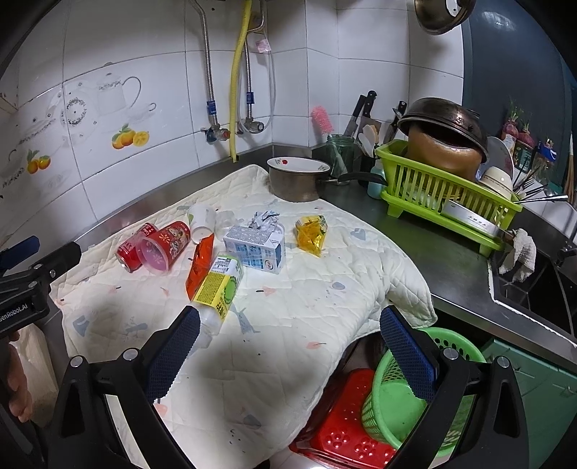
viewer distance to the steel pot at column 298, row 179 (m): 0.577
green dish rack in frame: 1
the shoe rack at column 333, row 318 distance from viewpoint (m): not visible
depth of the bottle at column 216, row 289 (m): 0.316
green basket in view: 1
